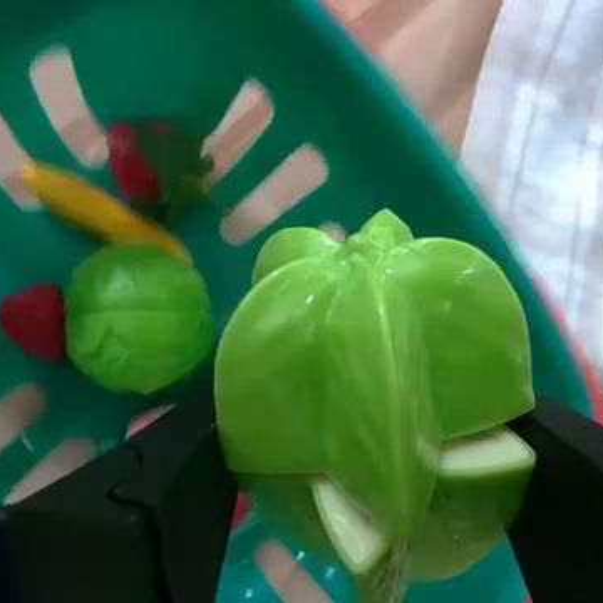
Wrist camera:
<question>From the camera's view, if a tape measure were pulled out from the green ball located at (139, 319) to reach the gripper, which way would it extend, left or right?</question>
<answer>Right</answer>
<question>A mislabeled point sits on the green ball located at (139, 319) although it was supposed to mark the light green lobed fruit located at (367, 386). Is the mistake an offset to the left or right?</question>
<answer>Left</answer>
